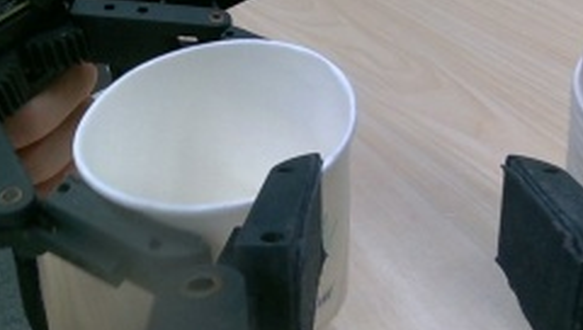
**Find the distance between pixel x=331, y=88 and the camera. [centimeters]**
15.8

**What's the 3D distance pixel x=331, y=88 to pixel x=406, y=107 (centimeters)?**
17.4

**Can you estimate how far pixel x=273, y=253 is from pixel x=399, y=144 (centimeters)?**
24.2

